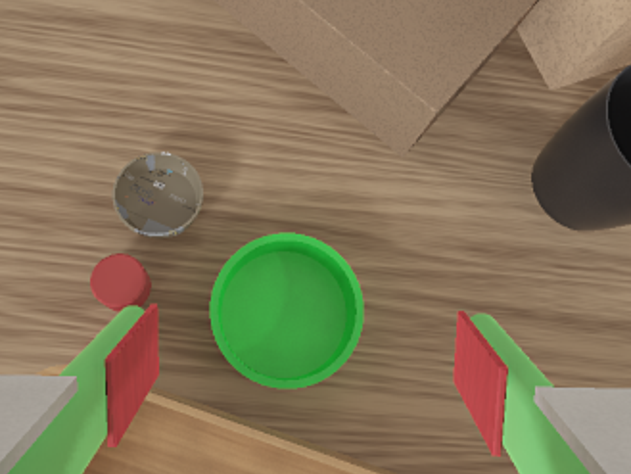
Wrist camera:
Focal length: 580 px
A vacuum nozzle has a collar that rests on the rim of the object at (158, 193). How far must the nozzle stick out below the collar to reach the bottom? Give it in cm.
1.5
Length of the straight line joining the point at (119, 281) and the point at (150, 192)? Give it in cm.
6.2
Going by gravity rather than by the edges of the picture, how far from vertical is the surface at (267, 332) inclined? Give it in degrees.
90
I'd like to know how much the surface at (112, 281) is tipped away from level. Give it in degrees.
0
